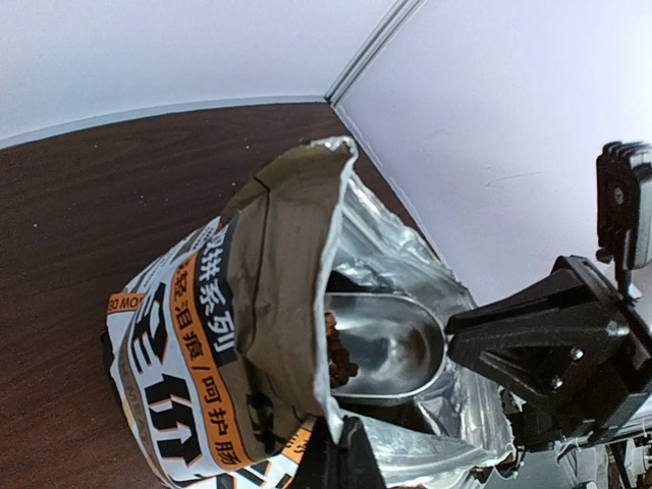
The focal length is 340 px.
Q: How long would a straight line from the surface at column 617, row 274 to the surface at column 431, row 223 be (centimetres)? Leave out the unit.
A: 60.1
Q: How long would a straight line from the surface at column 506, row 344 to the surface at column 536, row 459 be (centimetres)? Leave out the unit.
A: 66.1
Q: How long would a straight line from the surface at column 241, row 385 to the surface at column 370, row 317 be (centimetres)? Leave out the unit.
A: 7.8
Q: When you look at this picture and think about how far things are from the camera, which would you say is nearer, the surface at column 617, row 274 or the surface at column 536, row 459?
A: surface at column 617, row 274
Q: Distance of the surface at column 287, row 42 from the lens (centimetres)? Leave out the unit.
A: 52.5
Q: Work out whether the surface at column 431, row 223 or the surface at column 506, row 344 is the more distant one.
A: surface at column 431, row 223
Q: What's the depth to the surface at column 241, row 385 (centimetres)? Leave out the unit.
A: 10.8
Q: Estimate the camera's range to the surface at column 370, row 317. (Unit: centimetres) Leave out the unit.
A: 16.7
